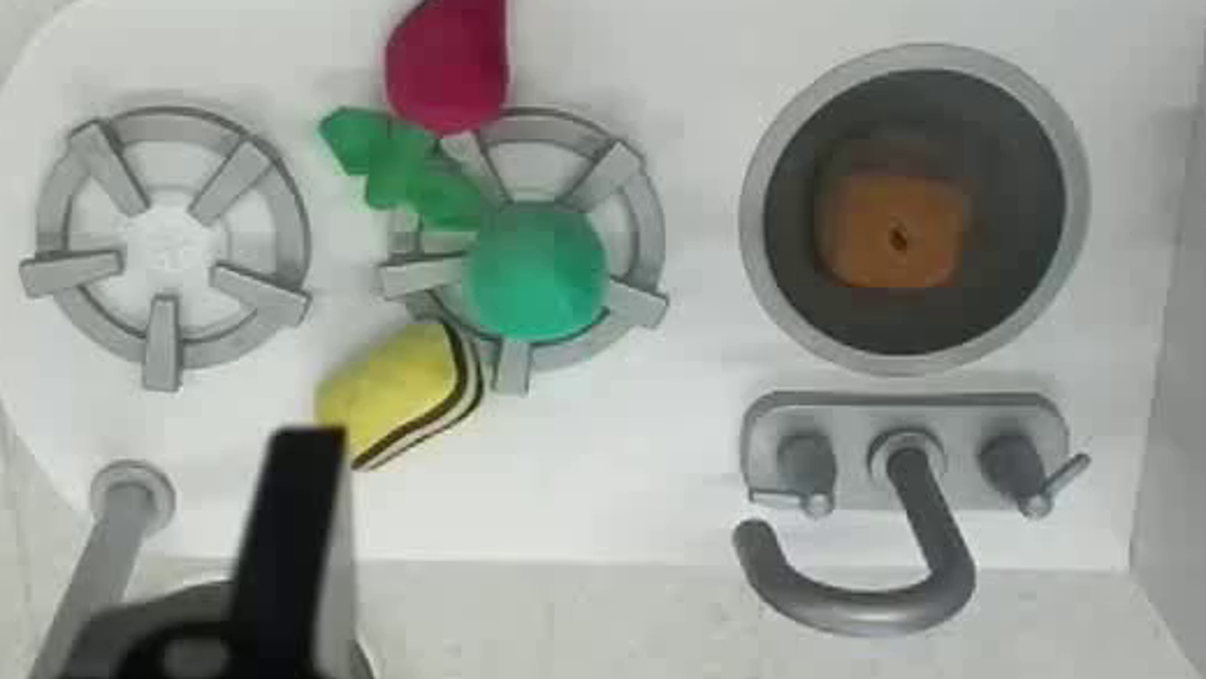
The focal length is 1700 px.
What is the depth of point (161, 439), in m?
0.885
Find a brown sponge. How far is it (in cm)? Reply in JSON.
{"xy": [889, 232], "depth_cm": 81.3}
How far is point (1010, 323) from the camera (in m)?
0.833
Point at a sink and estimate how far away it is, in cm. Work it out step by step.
Location: (1014, 214)
Edge pixels: (791, 333), (1038, 85)
Apparent size = √((1038 − 791)² + (333 − 85)²) = 350 px
Physical size ≈ 16.5 cm
Depth = focal length × physical size ÷ apparent size = 1700 × 16.5 ÷ 350 = 80.1 cm
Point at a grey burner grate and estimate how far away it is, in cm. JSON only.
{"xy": [606, 179], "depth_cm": 80.7}
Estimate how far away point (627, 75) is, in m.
0.802
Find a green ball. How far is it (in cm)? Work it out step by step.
Location: (534, 272)
Edge pixels: (462, 262), (608, 285)
Apparent size = √((608 − 462)² + (285 − 262)²) = 148 px
Physical size ≈ 7.0 cm
Depth = focal length × physical size ÷ apparent size = 1700 × 7.0 ÷ 148 = 80.4 cm
